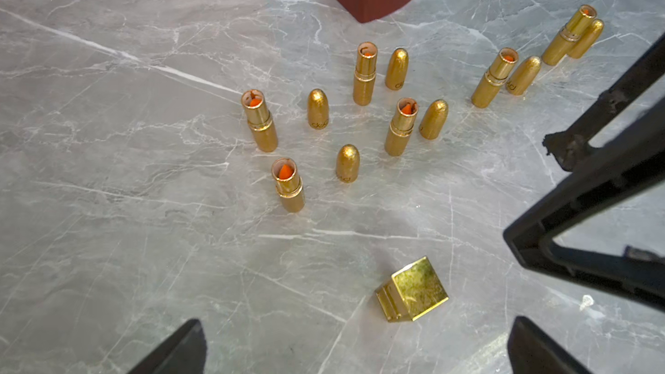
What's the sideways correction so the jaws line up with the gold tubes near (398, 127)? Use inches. right 1.2 inches
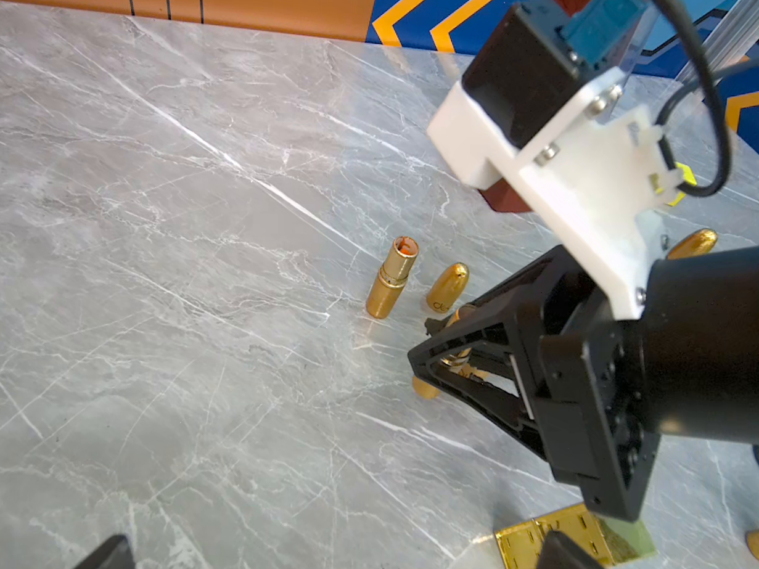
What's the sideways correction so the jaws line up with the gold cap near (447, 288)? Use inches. right 2.9 inches
